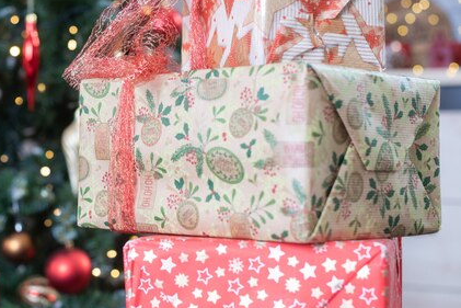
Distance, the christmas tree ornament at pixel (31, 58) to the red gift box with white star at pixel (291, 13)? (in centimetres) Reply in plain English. About 68 centimetres.
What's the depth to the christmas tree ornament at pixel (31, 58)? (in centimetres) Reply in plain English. Close to 194 centimetres.
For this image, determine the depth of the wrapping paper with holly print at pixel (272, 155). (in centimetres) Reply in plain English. Roughly 129 centimetres from the viewpoint.
